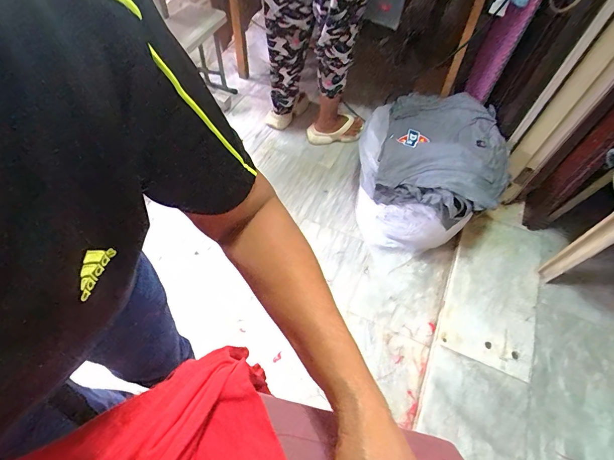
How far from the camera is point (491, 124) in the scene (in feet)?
4.036

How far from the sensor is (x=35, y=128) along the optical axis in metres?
0.182

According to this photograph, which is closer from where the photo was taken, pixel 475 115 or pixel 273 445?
pixel 273 445

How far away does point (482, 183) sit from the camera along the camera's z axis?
1.120m

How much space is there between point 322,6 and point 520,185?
43.81 inches

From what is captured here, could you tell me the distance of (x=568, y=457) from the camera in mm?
985

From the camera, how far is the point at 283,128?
1642mm

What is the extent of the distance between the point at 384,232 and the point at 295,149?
2.020 feet

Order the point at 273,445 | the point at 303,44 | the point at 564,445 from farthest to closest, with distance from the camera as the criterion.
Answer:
the point at 303,44 > the point at 564,445 > the point at 273,445

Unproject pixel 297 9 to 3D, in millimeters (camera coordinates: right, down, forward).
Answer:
(-34, -758, 1215)

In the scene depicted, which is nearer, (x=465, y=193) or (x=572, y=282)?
(x=465, y=193)

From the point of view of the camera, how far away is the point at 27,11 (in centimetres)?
14.3

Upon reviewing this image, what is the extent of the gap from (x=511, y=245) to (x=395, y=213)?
1.794 feet

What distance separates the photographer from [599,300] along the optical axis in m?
1.312

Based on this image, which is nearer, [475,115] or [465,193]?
[465,193]

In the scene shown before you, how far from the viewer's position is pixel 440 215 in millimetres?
1144

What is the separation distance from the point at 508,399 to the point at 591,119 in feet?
3.219

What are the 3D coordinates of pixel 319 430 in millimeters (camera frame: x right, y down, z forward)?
(10, 171, 301)

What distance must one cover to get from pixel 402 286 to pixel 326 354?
105.8 centimetres

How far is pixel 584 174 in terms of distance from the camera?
130.0 centimetres

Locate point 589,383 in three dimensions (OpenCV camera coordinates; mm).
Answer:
(895, 486, 1118)

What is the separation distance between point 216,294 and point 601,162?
144.9 cm

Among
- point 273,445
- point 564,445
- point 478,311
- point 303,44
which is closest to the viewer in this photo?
point 273,445
